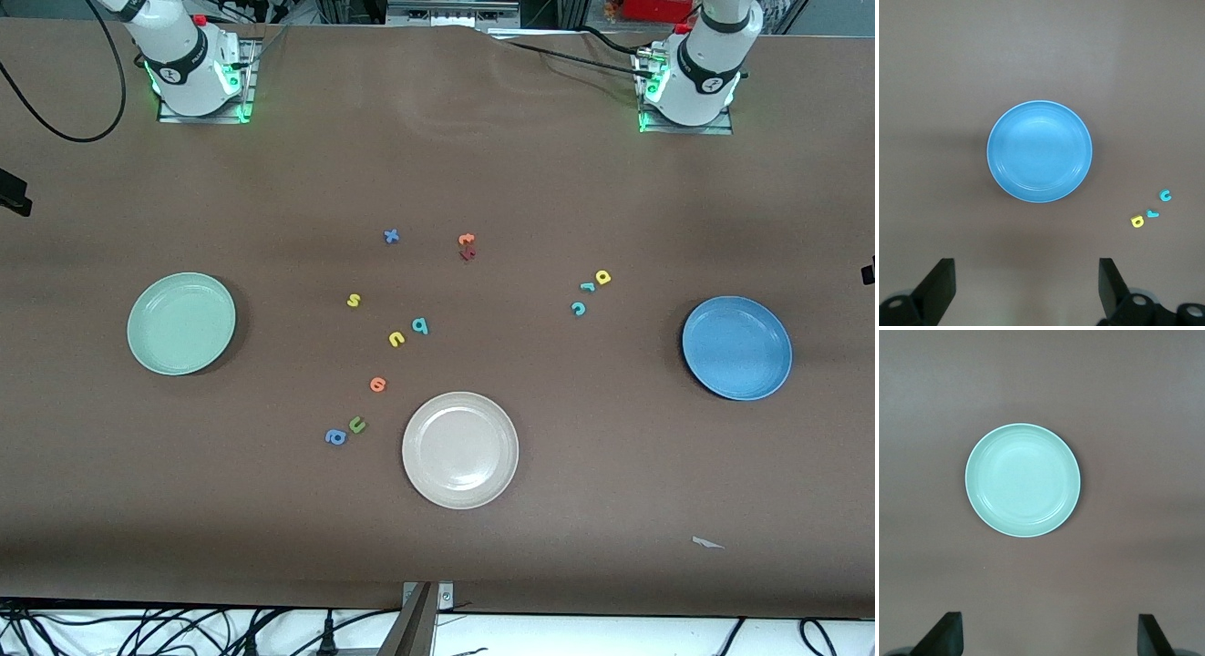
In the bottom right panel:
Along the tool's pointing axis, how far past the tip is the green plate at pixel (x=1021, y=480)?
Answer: The green plate at pixel (x=1021, y=480) is 38.3 cm ahead.
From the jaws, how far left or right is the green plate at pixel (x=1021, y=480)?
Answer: Just about 7.7 cm to the left.
